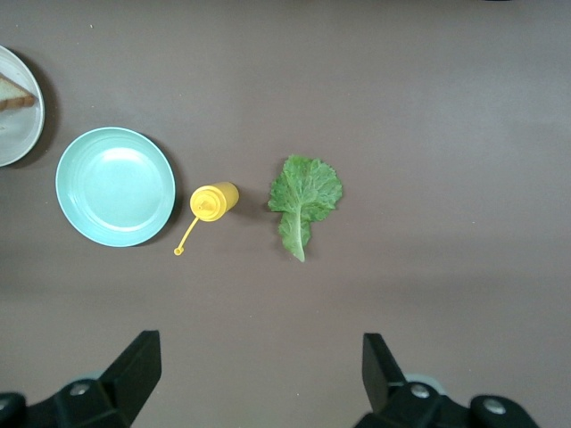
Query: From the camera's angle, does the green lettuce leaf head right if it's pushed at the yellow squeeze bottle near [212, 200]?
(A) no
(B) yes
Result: A
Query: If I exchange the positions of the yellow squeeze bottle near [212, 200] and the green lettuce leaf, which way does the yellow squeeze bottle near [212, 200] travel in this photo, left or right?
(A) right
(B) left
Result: A
